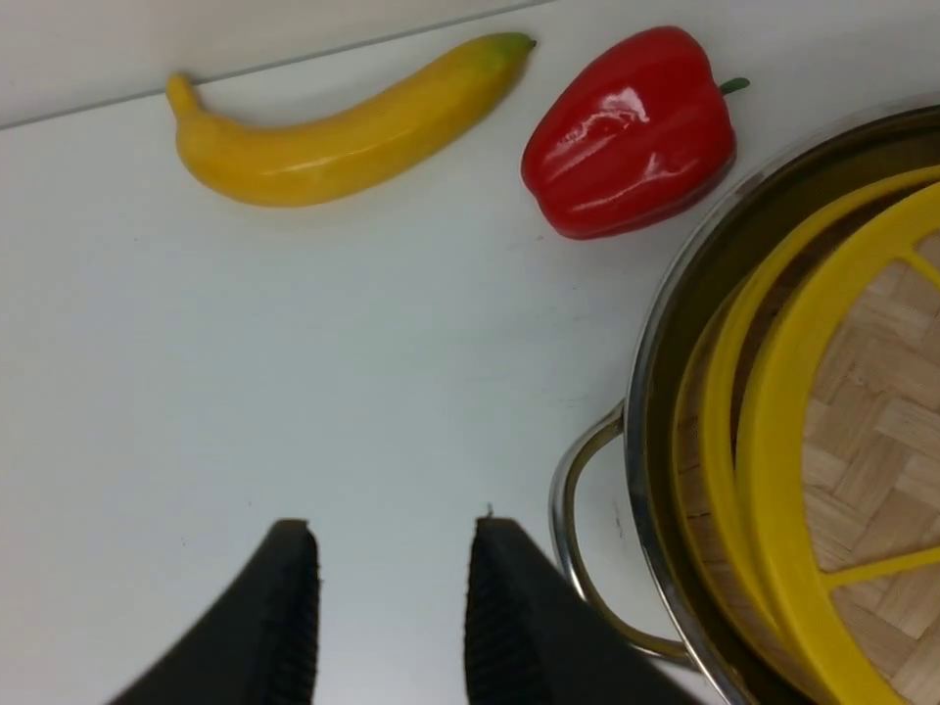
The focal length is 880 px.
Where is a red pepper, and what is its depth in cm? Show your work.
Location: (628, 155)
Edge pixels: (572, 82), (698, 199)
Span in the image = sqrt((698 - 572)^2 + (199 - 82)^2) = 172 px
Actual span ≈ 7.4 cm
Depth = focal length * actual span / span in the image = 880 * 7.4 / 172 = 37.9 cm
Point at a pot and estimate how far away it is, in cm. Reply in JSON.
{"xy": [928, 130], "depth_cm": 34.2}
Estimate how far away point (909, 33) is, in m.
0.43
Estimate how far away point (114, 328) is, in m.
0.45
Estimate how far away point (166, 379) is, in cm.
44.1
